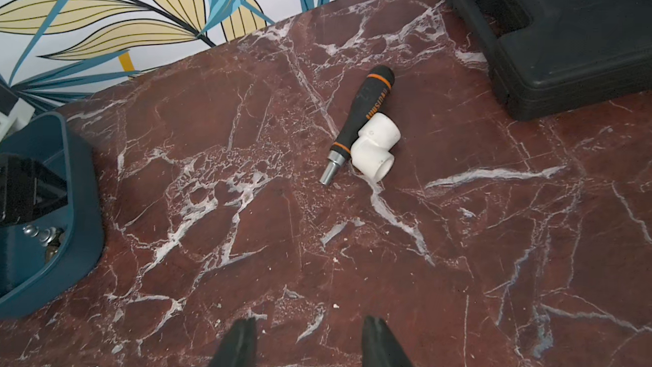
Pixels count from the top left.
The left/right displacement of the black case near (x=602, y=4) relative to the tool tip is 11.3 inches to the right.
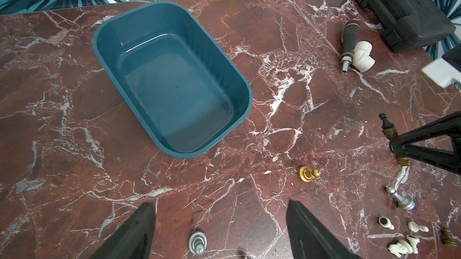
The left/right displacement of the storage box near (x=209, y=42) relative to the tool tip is 0.7 inches to the left.
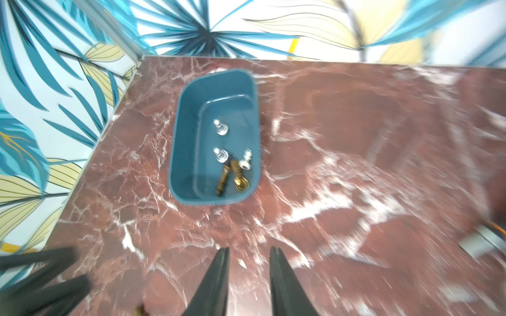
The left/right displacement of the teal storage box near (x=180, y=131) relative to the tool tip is 5.4 inches to the left.
